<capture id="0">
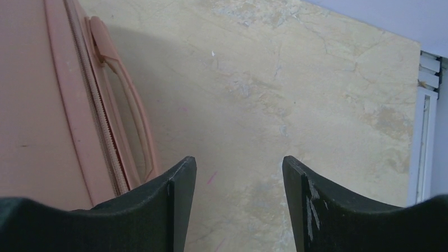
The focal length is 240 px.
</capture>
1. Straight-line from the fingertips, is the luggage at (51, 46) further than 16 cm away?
yes
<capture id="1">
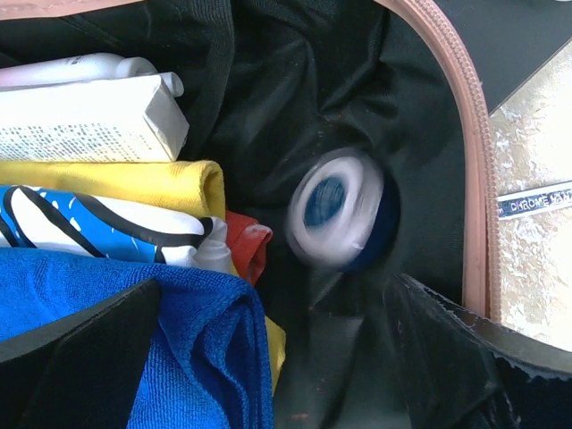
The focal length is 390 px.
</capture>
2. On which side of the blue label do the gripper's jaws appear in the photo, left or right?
left
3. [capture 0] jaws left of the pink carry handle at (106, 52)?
no
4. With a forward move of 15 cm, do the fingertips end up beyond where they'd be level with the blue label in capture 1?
yes
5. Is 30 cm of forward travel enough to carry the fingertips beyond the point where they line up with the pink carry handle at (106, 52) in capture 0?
yes
